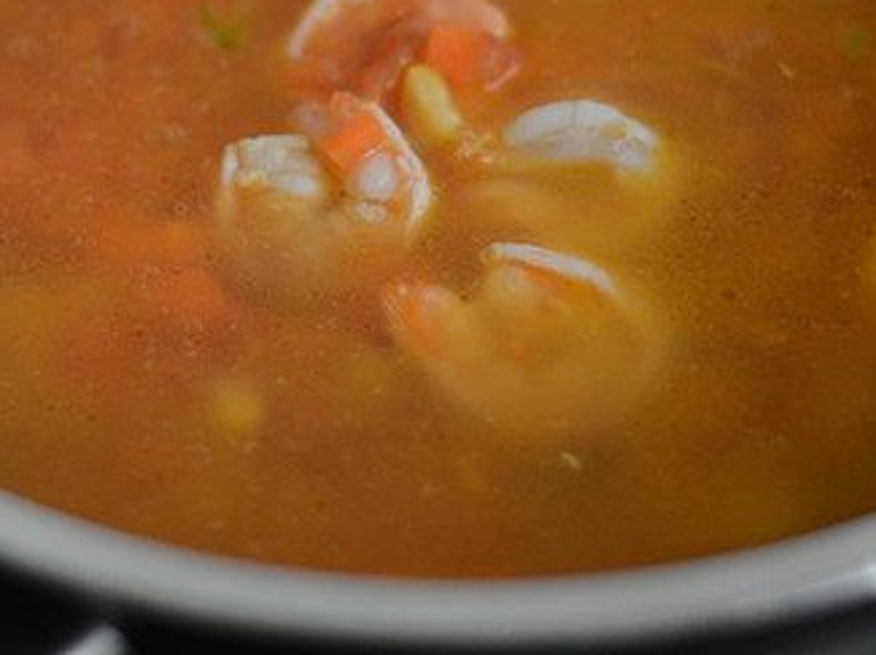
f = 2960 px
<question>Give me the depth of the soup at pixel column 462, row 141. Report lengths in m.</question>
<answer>0.461 m</answer>
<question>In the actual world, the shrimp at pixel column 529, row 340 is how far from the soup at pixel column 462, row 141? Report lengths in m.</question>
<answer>0.042 m</answer>
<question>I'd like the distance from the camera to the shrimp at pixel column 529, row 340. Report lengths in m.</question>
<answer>0.431 m</answer>
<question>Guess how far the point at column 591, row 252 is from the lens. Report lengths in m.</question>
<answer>0.446 m</answer>
